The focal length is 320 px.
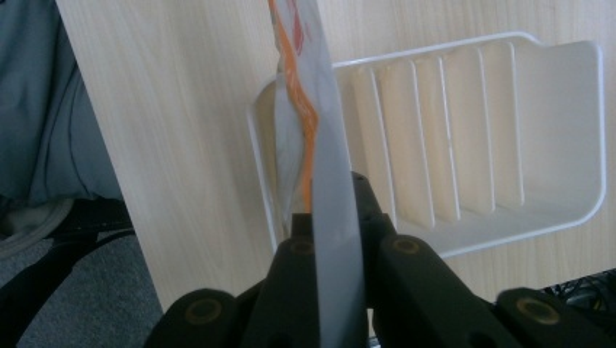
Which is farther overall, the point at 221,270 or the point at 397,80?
the point at 221,270

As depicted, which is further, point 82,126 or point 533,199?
point 82,126

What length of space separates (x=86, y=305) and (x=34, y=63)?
3.368ft

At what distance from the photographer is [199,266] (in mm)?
285

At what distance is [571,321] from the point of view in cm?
5.2

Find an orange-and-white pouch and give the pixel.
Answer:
(320,145)

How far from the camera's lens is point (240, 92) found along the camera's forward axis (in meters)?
0.266

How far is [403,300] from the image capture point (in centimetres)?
6.0

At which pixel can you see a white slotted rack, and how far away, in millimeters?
(552, 131), 229 millimeters

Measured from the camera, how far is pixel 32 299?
37.1 cm

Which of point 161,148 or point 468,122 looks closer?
point 468,122

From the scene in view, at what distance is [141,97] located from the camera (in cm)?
26.0

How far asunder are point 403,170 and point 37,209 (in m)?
0.490

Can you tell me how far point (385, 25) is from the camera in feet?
0.879

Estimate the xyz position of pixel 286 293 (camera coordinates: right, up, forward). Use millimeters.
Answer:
(-4, -23, 60)

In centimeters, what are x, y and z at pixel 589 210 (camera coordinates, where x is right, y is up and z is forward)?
(19.4, -2.5, 21.4)

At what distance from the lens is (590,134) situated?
0.212 metres

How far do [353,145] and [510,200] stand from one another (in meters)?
0.130

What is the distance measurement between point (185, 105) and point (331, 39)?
0.135 meters
